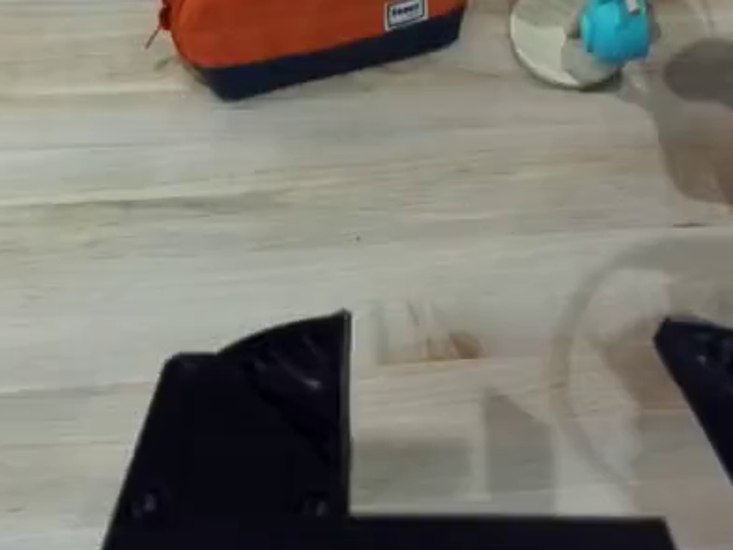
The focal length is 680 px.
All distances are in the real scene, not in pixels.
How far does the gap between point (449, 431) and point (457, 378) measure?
3.7 cm

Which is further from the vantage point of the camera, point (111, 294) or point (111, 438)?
point (111, 294)

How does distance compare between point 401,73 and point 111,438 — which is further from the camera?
point 401,73

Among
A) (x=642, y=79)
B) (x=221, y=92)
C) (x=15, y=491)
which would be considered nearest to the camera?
(x=15, y=491)

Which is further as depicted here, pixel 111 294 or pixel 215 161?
pixel 215 161

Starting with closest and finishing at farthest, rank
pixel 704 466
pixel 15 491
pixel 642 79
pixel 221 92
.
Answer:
pixel 15 491
pixel 704 466
pixel 221 92
pixel 642 79

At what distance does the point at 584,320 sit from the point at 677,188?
0.455 feet

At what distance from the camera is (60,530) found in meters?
0.442

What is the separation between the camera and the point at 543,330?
0.502 meters

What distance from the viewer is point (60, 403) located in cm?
46.6

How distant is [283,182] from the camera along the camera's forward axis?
52.5 centimetres

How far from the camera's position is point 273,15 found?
0.491 m

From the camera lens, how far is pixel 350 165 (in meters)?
0.533

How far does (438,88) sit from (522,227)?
135 millimetres

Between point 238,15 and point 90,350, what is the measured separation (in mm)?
260

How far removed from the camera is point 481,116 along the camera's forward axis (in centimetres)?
55.3

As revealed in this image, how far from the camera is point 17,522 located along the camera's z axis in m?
0.441

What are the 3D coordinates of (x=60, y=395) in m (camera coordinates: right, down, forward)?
(-0.211, 0.083, 0.467)

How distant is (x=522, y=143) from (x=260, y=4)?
227 millimetres

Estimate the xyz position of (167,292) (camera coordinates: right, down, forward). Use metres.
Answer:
(-0.145, 0.013, 0.494)

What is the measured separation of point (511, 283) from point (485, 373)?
71 millimetres

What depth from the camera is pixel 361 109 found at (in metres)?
0.549

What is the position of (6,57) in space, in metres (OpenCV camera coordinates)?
(-0.290, -0.176, 0.544)
